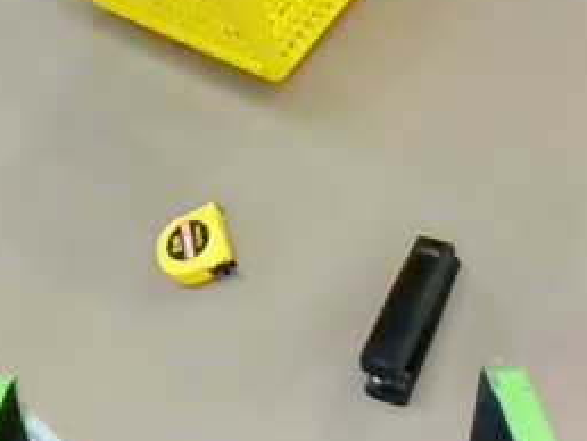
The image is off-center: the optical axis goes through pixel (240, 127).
### Camera-frame coordinates of the tape measure (x right, y down, z forward), in centimetres?
(-3.5, 9.8, 65.9)

